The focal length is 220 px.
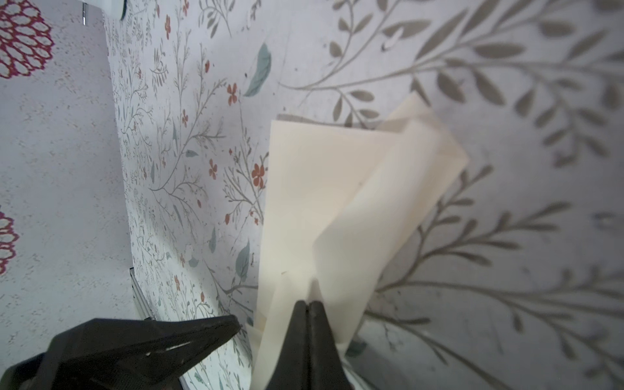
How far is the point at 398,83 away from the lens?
0.210ft

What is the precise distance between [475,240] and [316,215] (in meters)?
0.054

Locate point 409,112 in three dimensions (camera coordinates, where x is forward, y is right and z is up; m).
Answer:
(0.063, 0.029, 0.021)

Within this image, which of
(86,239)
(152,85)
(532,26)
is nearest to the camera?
(532,26)

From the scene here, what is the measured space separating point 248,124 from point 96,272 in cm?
67.3

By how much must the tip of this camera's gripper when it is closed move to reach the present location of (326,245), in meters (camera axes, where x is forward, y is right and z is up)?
(-0.006, 0.007, 0.029)

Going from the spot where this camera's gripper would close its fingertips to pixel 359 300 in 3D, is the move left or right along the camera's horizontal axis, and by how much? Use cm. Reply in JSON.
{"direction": "right", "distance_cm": 1.9}

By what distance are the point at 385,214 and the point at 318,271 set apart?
0.040 meters

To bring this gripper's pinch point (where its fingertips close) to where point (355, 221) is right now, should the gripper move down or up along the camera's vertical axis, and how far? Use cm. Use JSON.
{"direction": "up", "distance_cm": 4.0}

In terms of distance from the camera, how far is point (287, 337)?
0.238ft

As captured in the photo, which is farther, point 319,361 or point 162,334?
point 162,334

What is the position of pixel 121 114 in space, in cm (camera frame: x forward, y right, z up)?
(40.6, -35.4, 13.2)

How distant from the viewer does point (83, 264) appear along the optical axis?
0.510 m

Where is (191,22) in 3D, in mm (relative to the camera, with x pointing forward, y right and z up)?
(156, -85, 113)

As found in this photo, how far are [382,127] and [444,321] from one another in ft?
0.186

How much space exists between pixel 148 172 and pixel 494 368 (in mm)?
375

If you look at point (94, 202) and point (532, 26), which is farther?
point (94, 202)

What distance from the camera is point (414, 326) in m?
0.069

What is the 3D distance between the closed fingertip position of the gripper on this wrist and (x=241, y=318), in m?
0.081

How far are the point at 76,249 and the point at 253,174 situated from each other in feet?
2.120

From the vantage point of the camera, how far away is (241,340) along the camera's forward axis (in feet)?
0.508

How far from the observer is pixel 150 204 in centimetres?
31.7

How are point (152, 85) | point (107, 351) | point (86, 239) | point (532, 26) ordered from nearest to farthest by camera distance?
point (532, 26)
point (107, 351)
point (152, 85)
point (86, 239)

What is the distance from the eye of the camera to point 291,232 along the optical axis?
0.338 feet

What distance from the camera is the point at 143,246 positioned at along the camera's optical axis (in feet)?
1.309

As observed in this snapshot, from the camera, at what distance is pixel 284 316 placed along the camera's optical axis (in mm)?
112

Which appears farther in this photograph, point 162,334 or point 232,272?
point 232,272
